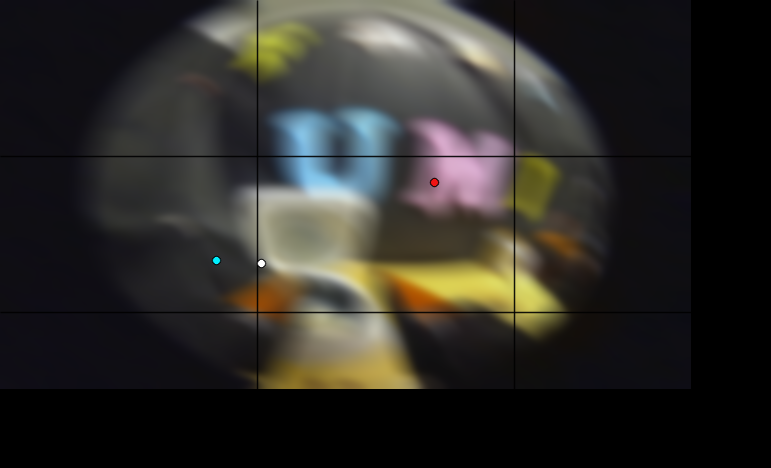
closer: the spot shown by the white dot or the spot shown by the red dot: the spot shown by the red dot
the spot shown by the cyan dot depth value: 59 centimeters
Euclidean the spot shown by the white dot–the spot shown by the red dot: 87 centimeters
